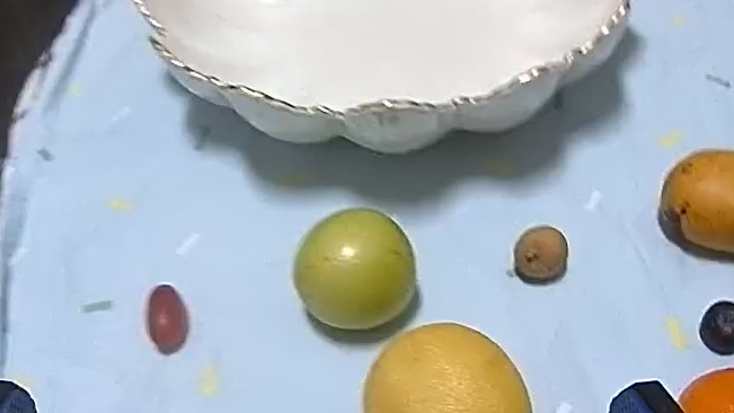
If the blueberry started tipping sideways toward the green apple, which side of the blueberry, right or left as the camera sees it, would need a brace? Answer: left
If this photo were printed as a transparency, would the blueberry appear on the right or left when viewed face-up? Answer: right
